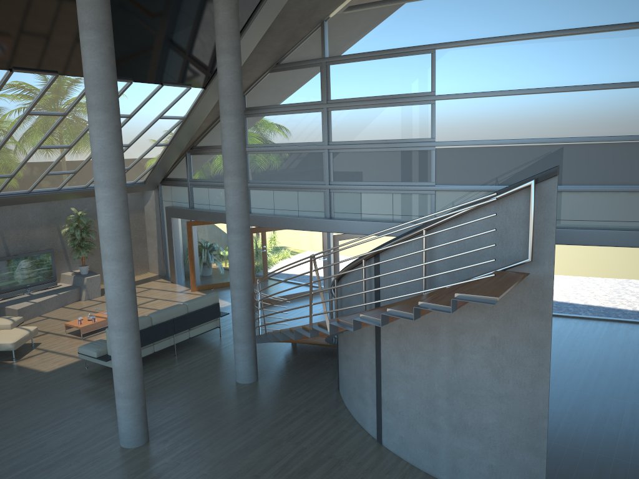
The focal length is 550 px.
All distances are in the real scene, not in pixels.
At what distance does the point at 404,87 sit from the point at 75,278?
33.1 ft

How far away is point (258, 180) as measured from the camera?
1368cm

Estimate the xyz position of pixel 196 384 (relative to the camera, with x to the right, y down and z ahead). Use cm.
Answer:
(-206, 244, 930)

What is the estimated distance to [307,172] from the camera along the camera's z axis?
1275 centimetres

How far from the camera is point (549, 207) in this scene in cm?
521

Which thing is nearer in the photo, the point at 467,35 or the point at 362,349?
the point at 362,349

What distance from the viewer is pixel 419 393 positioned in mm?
6520

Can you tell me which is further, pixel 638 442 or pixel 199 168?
pixel 199 168

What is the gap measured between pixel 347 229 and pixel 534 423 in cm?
692

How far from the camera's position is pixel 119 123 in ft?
22.4

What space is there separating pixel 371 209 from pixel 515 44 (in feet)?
13.9

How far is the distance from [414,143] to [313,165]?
8.23ft

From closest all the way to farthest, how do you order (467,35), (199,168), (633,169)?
(633,169)
(467,35)
(199,168)

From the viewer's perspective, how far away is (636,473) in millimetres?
6478

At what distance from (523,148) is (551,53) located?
1.72 m

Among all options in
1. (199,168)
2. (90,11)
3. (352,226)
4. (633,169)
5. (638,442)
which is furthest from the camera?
(199,168)

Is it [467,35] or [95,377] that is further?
[467,35]

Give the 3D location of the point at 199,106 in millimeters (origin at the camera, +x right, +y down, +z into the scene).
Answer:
(-2781, -3085, 12813)

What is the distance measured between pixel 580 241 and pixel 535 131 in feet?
7.12

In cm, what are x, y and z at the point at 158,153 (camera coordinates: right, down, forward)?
(-425, -226, 1457)

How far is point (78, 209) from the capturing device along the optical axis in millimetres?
15729

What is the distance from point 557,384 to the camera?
349 inches

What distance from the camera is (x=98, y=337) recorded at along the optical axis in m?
11.8
